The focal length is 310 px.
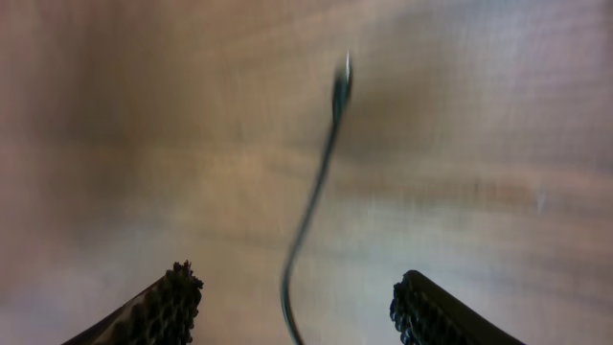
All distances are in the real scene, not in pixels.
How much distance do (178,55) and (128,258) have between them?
22.6cm

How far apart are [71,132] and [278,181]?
227 mm

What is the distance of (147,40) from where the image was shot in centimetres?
24.1

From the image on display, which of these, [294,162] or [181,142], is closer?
[294,162]

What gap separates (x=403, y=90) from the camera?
185 millimetres

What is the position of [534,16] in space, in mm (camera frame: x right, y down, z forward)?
(115, -77, 154)

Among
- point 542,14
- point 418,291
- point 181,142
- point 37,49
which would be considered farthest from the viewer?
point 37,49

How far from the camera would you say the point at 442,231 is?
0.202 metres

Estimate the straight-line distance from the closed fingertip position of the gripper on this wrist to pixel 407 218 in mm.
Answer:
133

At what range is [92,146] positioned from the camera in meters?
0.300

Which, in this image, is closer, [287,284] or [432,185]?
[432,185]

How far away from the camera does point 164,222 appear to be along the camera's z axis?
295 mm

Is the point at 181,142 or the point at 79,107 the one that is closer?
the point at 181,142

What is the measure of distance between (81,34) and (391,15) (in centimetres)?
25.7

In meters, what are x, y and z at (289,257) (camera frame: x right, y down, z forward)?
(-0.011, 0.070, 0.253)

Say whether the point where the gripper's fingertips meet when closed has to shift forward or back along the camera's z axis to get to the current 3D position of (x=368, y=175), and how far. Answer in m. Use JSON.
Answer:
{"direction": "forward", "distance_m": 0.114}

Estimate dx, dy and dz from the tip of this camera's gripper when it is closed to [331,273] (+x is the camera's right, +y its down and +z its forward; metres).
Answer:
(0.022, 0.045, 0.149)

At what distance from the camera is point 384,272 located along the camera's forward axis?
22.7 centimetres

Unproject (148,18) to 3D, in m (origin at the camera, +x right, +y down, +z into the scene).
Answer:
(-0.118, -0.116, 0.235)

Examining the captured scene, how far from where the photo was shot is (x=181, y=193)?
0.275 m

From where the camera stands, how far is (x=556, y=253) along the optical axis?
18.2cm

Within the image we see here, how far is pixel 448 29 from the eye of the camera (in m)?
0.168

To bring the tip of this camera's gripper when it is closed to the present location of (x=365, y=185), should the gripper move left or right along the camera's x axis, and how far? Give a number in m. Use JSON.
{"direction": "right", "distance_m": 0.042}

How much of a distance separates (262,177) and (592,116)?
0.199m

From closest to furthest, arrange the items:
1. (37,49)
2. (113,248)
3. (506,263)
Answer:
(506,263), (37,49), (113,248)

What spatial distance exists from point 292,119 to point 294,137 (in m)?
0.013
